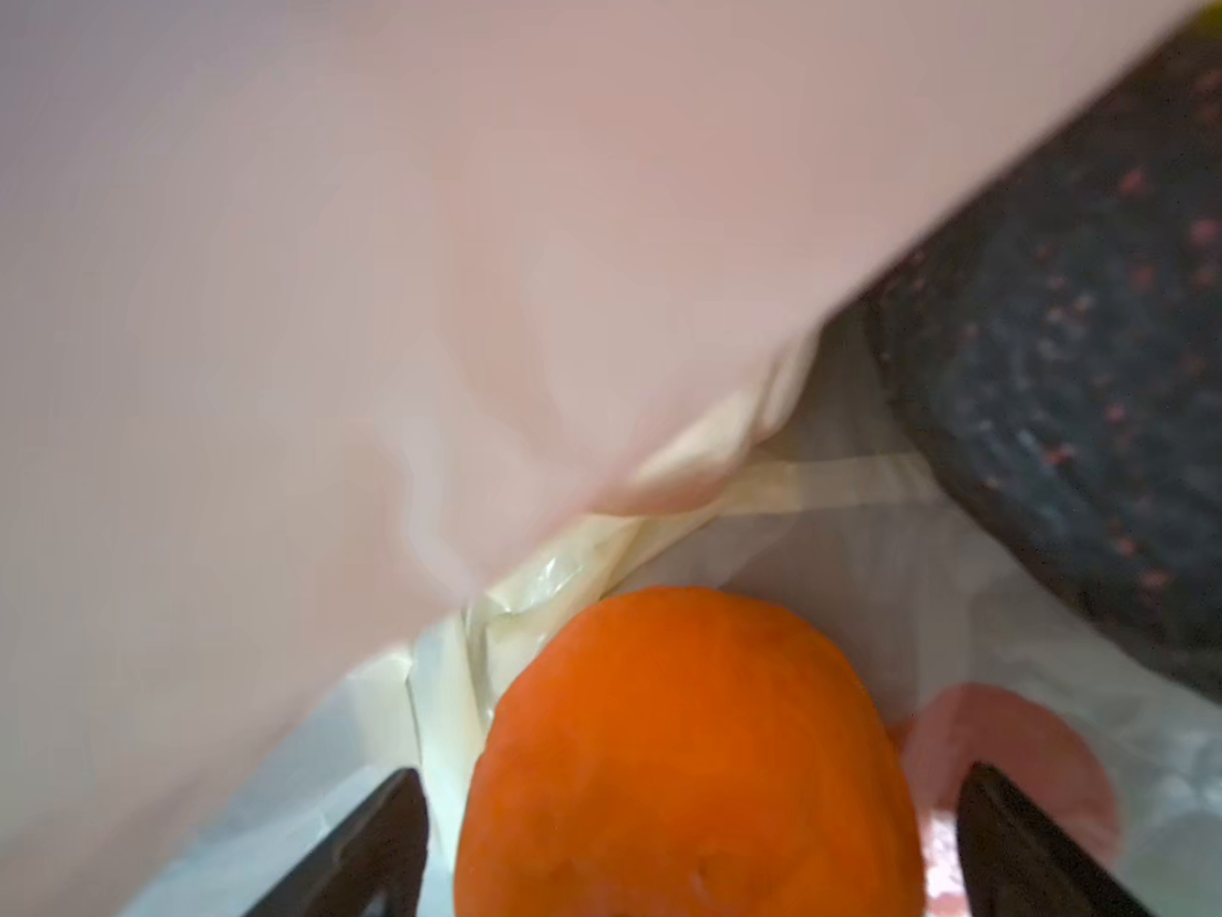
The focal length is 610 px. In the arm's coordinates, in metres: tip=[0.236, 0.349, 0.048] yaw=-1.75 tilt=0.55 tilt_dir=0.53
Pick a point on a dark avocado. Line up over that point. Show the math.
Dark avocado: pixel (1220, 349)
Going straight down, the gripper lands at: (677, 804)
Error right in the picture ≈ 0.060 m
Error up in the picture ≈ 0.061 m
Picture right, in the arm's axes = (cos(yaw), sin(yaw)) = (cos(-1.75), sin(-1.75)) = (-0.178, -0.984)
Picture up, in the arm's axes = (-sin(yaw), cos(yaw)) = (0.984, -0.178)
Move = error right × picture right + error up × picture up = 0.060 × (-0.178, -0.984) + 0.061 × (0.984, -0.178) = (0.049, -0.070) m
Goal = tip + move = (0.236, 0.349) + (0.049, -0.070) = (0.285, 0.279) m
Distance to move = √(0.049² + (-0.070)²) = 0.085 m
Lined up to begin with (within 0.02 m)? 0.085 ≥ 0.02, so no
